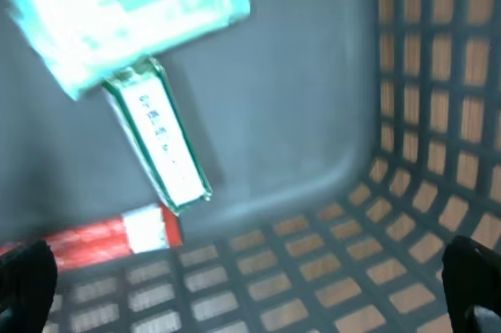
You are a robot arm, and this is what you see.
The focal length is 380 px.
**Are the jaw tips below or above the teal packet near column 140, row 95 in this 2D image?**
Below

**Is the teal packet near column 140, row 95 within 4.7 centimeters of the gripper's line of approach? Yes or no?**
No

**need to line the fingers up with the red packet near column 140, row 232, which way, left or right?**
Left

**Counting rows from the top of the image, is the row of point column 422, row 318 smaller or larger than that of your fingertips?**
Larger

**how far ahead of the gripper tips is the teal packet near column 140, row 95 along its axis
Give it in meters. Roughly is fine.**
0.15 meters

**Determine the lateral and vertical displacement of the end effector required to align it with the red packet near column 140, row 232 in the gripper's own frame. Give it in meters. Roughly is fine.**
Left by 0.08 meters and down by 0.11 meters

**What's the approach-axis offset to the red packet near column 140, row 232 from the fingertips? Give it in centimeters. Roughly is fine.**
14 centimeters

